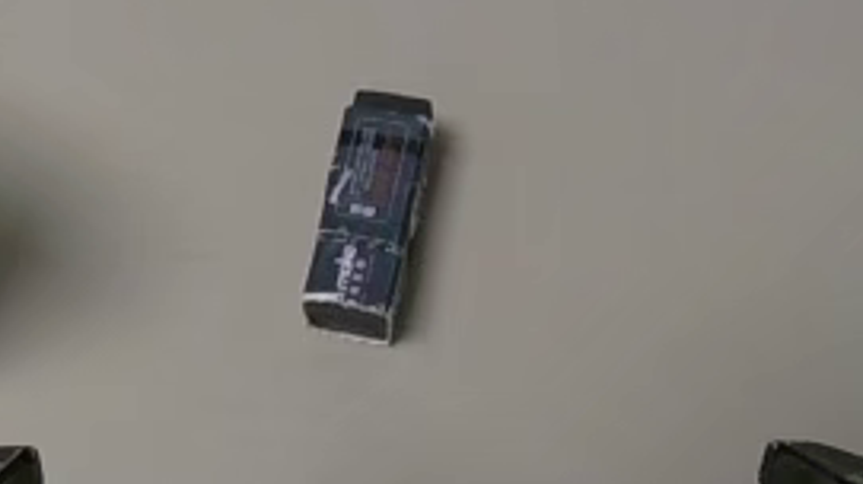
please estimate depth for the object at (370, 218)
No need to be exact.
22 centimetres
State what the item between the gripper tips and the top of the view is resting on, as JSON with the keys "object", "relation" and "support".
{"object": "dark rectangular block with a printed sleeve", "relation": "on", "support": "plain greyish surface"}
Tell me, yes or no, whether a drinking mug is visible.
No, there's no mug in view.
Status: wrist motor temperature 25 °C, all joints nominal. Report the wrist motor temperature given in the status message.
25 °C
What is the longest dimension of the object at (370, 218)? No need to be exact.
4 centimetres
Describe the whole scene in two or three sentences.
A small, dark rectangular block in a worn paper sleeve with pale printing lies on a plain greyish surface. Dark tips, likely the gripper's fingers, show at the two bottom corners. There is also a blurry dark patch at the left edge.
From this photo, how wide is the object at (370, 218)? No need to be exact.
2 centimetres
